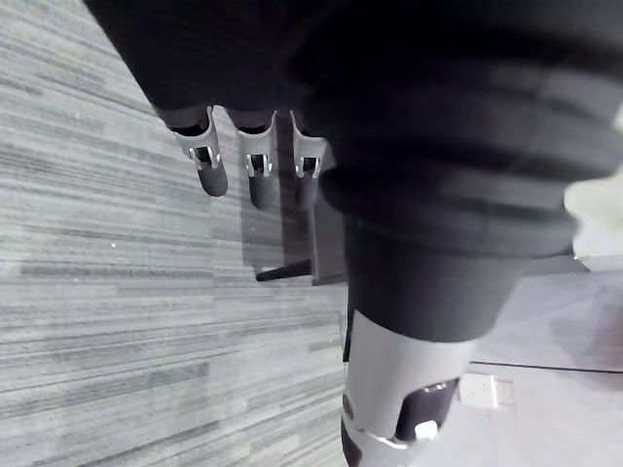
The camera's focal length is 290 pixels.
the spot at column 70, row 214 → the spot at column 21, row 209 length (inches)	2.5
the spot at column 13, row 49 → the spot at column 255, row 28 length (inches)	29.8
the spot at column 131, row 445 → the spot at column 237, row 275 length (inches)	15.0
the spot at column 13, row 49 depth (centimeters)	50.6
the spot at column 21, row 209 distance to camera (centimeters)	48.6
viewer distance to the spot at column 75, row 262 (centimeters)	52.6
